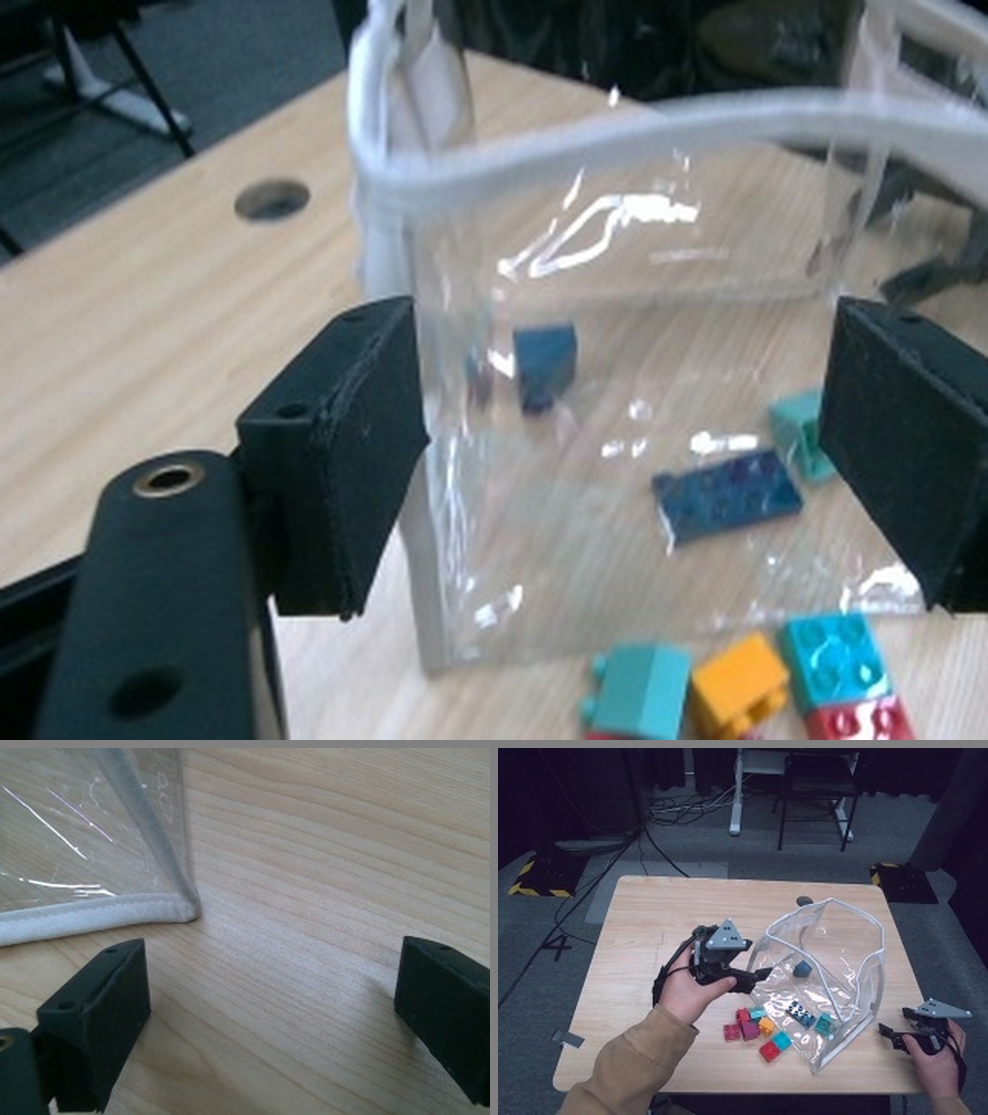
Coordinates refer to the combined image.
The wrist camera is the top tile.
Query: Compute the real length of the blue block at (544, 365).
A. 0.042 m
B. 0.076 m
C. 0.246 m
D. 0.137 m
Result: A.
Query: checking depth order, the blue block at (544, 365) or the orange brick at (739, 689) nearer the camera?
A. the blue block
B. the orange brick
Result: B.
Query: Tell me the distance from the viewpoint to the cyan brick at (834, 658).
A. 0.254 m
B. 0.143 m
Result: A.
